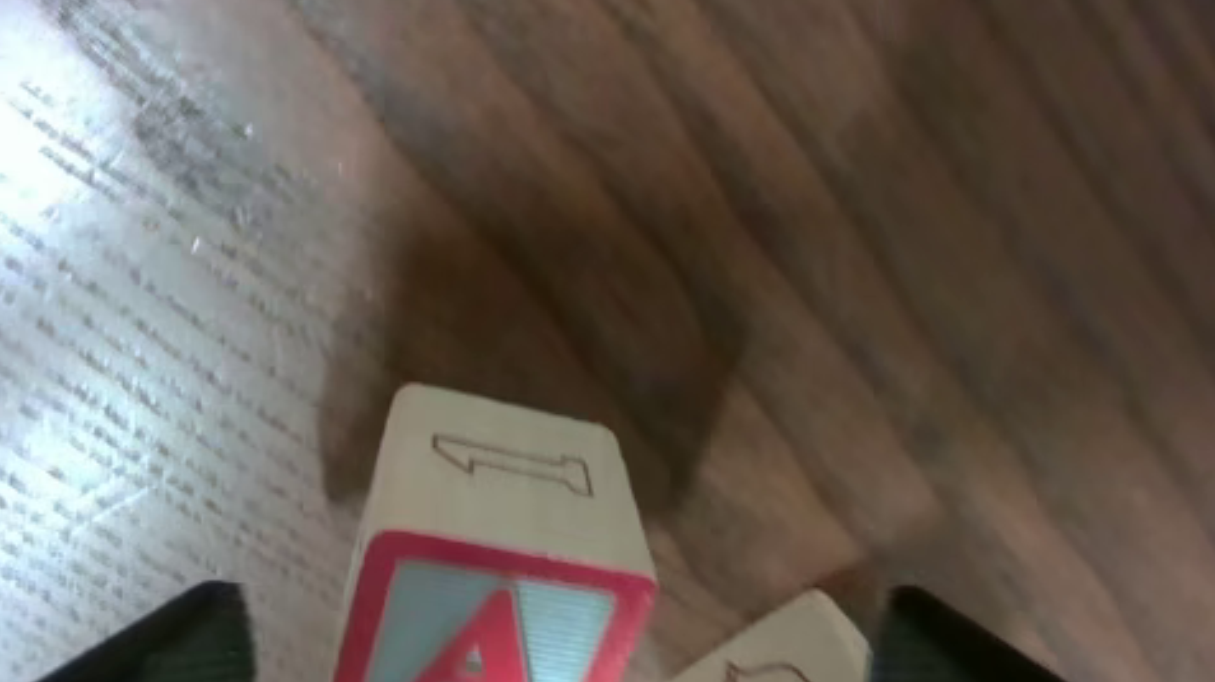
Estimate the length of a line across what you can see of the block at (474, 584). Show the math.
Actual size ~ 3.0 cm
Edge pixels: (356, 557), (644, 624)
Apparent size = sqrt((644 - 356)**2 + (624 - 557)**2) = 296 px
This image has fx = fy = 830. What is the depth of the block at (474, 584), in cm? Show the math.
Depth = focal length * actual size / apparent size = 830 * 3.0 / 296 = 8.4 cm
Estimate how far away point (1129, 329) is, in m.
0.111
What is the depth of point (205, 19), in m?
0.086
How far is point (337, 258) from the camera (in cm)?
9.8
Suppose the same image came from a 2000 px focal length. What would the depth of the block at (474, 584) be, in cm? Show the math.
Depth = focal length * actual size / apparent size = 2000 * 3.0 / 296 = 20.3 cm
